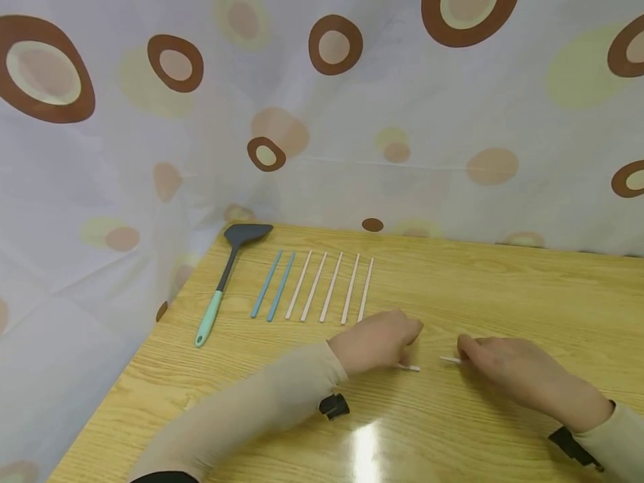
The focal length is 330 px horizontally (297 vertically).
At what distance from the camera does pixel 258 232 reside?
718 mm

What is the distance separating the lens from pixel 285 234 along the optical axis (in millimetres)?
709

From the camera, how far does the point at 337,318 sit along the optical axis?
544 millimetres

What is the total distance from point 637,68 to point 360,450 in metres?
0.600

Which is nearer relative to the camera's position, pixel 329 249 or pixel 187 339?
pixel 187 339

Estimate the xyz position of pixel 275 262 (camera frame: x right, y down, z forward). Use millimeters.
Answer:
(-91, 45, 656)

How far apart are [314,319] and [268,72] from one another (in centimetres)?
41.7

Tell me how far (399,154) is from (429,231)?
199 mm

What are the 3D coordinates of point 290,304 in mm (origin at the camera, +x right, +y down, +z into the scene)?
(-54, 120, 580)

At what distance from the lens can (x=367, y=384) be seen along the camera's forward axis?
1.531ft

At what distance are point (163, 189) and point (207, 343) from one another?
0.939ft

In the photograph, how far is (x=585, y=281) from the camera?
54.1cm

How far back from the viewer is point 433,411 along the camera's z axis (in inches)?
16.90

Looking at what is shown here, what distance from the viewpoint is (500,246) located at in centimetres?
62.3

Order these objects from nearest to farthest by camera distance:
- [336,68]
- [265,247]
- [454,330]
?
[336,68] → [454,330] → [265,247]

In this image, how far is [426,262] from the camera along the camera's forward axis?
2.008 ft

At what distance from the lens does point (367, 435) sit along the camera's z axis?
1.369 feet

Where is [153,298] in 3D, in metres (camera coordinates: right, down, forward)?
(-0.279, 0.106, 0.565)

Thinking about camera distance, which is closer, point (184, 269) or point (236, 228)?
point (184, 269)

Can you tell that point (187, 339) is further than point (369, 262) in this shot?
No

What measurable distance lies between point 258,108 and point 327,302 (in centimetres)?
36.6

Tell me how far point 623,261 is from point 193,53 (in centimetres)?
77.9

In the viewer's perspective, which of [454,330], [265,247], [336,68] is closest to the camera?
[336,68]
